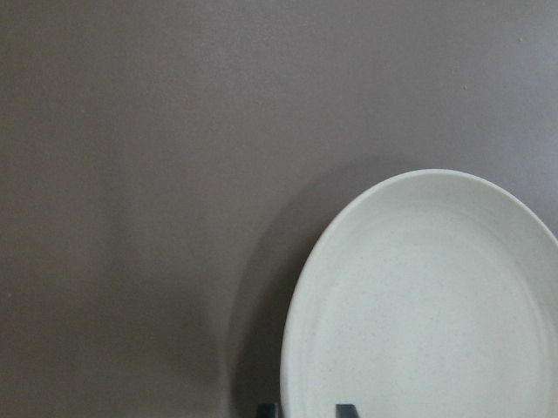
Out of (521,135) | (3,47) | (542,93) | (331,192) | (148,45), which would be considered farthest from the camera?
(542,93)

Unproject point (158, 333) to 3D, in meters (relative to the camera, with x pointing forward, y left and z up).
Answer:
(0.162, 0.048, -0.049)

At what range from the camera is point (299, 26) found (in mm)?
213

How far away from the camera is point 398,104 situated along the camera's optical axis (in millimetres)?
242

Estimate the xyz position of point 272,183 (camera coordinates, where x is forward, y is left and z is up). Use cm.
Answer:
(19.5, 0.3, 1.4)

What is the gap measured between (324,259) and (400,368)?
0.249 ft

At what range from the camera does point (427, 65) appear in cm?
25.9

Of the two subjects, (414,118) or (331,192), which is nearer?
(331,192)

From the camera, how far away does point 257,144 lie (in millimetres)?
193

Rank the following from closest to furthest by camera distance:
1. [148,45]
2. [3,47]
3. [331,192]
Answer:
[3,47] < [148,45] < [331,192]

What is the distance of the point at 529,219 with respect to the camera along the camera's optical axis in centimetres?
23.8

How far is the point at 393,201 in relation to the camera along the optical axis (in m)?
0.202

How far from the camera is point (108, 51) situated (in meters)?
0.165

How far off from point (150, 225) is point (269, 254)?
0.056m

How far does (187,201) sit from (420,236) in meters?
0.129

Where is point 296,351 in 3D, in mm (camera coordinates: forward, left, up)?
(171, -7, -59)

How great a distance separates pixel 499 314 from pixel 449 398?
6.3 cm

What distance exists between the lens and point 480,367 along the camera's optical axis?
23.2cm

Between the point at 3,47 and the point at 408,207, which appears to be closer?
the point at 3,47

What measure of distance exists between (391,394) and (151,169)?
6.19 inches

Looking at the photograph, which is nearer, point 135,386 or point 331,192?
point 135,386

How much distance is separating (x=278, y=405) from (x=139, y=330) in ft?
0.237

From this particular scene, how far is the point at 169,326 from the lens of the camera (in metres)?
0.164
